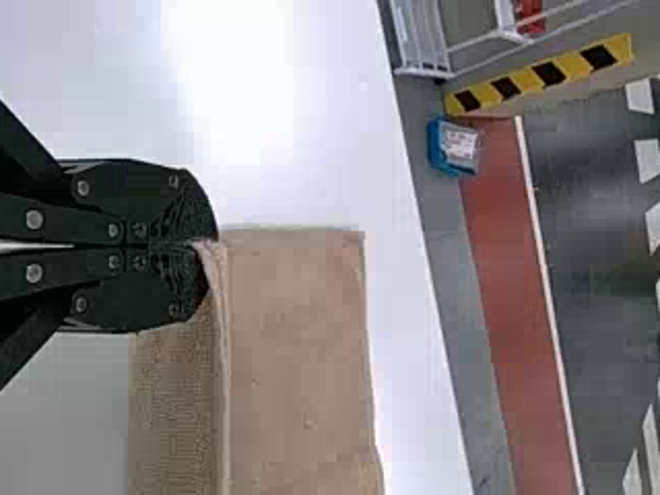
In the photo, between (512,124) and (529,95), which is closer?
(529,95)

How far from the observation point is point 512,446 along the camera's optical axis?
7.449 ft

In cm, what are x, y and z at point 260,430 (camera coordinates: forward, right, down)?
(32.3, -4.9, 13.0)

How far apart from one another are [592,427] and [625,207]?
2717 mm

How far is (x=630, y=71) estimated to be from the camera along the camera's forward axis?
6.085ft

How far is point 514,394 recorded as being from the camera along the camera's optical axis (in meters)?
2.342

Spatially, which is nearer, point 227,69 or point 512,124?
point 227,69

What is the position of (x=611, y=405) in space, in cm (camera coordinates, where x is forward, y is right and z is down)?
(356.6, 237.7, 133.7)

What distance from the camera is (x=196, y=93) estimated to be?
327mm

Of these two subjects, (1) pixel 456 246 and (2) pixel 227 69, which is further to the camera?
(1) pixel 456 246

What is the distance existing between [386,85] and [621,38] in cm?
160.2

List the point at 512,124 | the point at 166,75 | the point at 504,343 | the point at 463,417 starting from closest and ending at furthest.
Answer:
the point at 166,75, the point at 463,417, the point at 504,343, the point at 512,124

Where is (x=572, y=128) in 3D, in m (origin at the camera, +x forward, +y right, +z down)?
(3.627, 2.065, -1.012)

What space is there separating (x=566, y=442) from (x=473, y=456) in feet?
4.036

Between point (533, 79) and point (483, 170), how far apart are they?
0.609m

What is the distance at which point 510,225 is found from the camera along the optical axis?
99.89 inches

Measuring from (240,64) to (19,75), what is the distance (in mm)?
148

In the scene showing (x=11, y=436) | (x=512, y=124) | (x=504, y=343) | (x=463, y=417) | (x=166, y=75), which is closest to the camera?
(x=11, y=436)

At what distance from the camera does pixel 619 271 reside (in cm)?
422.8

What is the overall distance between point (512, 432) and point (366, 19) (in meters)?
2.378

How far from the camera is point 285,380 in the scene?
0.342 metres

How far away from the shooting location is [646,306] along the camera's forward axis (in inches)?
192.68

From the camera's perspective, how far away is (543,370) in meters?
2.653
